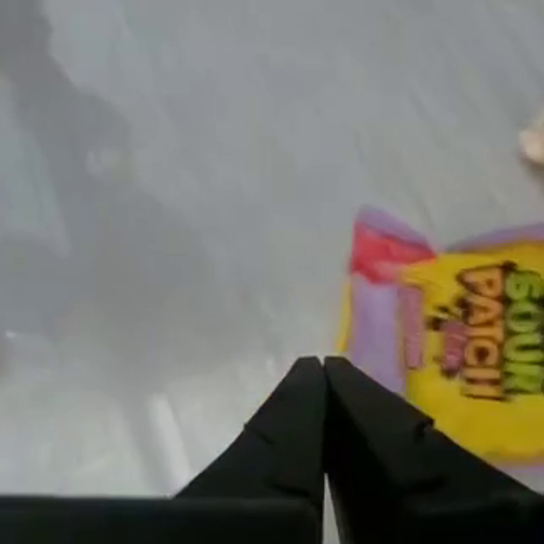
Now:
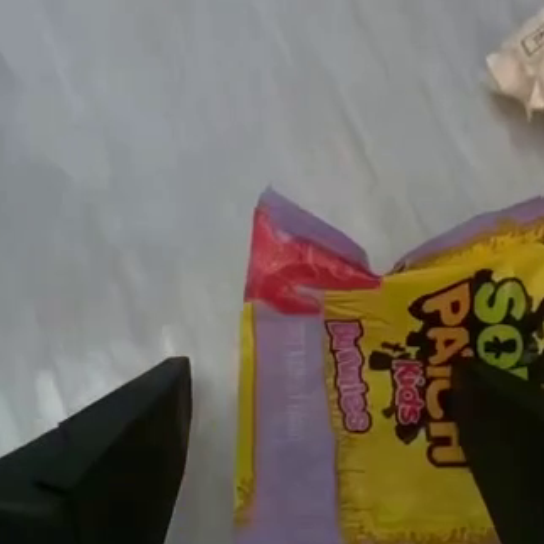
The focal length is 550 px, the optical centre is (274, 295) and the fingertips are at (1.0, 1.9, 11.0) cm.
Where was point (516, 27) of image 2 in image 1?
[543, 103]
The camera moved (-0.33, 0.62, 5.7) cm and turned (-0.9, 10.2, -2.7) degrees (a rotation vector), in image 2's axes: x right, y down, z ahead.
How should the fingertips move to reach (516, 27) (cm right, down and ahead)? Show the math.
In image 1: (543, 103)
Lens distortion: small
Corrected for the turn = (543, 103) rotated by (0.9, -10.2, 2.7) degrees = (440, 117)
Disparity in y = 117 - 27 = 90 px
Pixels from centre = 117 - 295 = -178 px
Depth = (focal length * move down - pixels from centre * move ahead) / disparity = (550 * 0.62 - (-178) * 5.7) / 90 = (341 - (-1014.6)) / 90 = 1355.6 / 90 = 15.1 cm
Right of the camera = (x - centre x) * depth / focal length = (516 - 274) * 15.1 / 550 = 6.6 cm
Down from the camera = (y - centre y) * depth / focal length = (27 - 295) * 15.1 / 550 = -7.4 cm
From the fingertips = (right, down, depth) - fingertips = (6.6, -7.4, 15.1) - (1.0, 1.9, 11.0) = (5.6, -9.3, 4.1) cm
Is that point where the fingertips would close? no
